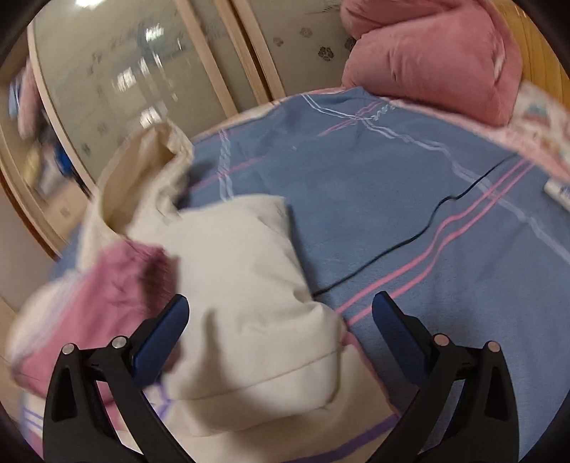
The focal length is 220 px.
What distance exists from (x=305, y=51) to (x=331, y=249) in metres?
0.99

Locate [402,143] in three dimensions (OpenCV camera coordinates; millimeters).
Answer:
(193, -143, 295)

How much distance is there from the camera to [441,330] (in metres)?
0.10

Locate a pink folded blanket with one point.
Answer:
(435, 57)

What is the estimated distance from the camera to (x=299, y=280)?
13.7cm

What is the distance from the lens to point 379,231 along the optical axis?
0.640 ft

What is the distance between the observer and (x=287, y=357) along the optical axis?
10.4 centimetres

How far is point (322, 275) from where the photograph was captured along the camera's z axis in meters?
0.18

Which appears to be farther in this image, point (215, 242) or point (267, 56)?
point (267, 56)

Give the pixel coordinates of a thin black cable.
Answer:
[410, 239]

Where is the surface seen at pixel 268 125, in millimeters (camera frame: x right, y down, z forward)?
(-38, -298, 565)

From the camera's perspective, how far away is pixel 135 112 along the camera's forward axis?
2.267ft

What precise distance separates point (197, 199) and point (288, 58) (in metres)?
0.82

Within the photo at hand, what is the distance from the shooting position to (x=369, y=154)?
30.6cm

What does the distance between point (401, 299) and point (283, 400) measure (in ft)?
0.35

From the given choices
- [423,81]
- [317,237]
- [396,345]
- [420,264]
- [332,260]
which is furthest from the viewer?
[423,81]

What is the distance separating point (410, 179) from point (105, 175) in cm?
47.4

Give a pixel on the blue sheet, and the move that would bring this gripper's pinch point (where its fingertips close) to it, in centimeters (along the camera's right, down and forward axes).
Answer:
(374,171), offset (12.2, -11.8, 13.8)

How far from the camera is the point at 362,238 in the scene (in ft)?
0.65

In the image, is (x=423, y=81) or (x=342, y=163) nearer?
(x=342, y=163)
